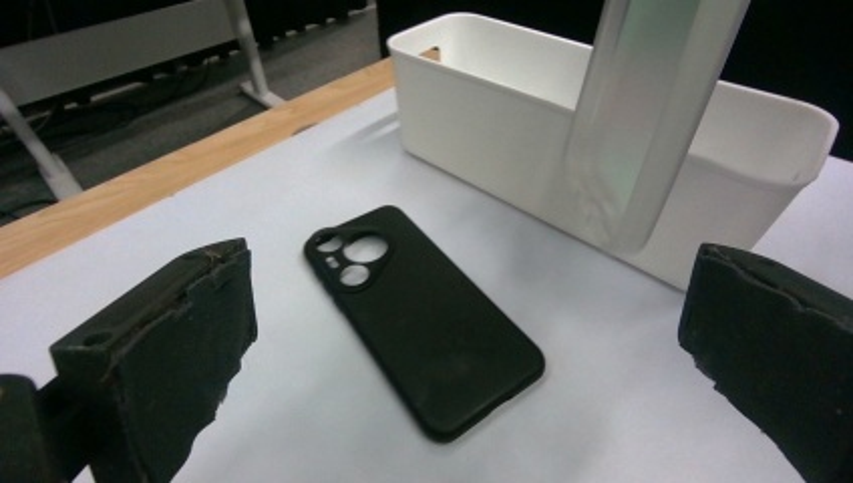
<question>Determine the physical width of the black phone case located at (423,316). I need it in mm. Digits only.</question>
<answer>76</answer>
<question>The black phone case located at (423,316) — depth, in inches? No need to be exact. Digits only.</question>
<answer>10</answer>
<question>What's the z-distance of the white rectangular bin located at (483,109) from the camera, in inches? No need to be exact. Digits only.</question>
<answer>12</answer>
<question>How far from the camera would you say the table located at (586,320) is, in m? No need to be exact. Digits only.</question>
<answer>0.26</answer>
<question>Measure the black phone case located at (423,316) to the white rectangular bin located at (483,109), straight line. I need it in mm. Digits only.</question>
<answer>144</answer>
